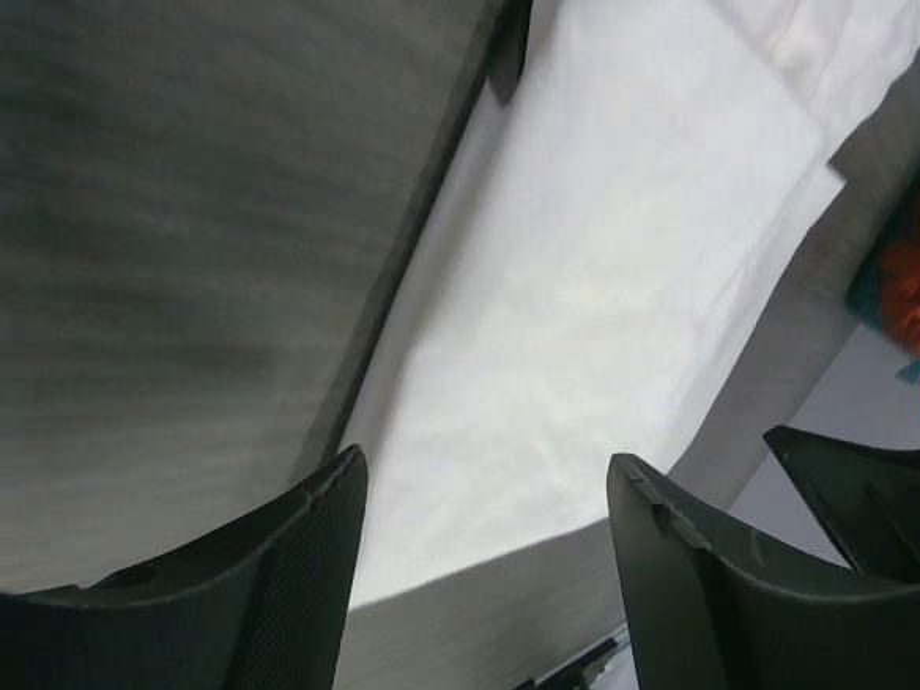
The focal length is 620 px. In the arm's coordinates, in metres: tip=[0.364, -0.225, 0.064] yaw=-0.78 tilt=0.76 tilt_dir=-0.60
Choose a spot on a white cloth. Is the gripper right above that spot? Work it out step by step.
White cloth: at (621, 219)
Spot straight below the gripper: (399, 381)
Gap right in the picture ≈ 0.084 m
Gap up in the picture ≈ 0.020 m
Picture right, in the arm's axes = (cos(yaw), sin(yaw)) = (cos(-0.78), sin(-0.78)) = (0.711, -0.703)
Picture up, in the arm's axes = (-sin(yaw), cos(yaw)) = (0.703, 0.711)
Move = gap right × picture right + gap up × picture up = 0.084 × (0.711, -0.703) + 0.020 × (0.703, 0.711) = (0.074, -0.045) m
Target = tip + move = (0.364, -0.225) + (0.074, -0.045) = (0.438, -0.270) m
Length of the move = √(0.074² + (-0.045)²) = 0.087 m
Lined up (within 0.02 m)? 0.087 ≥ 0.02, so no
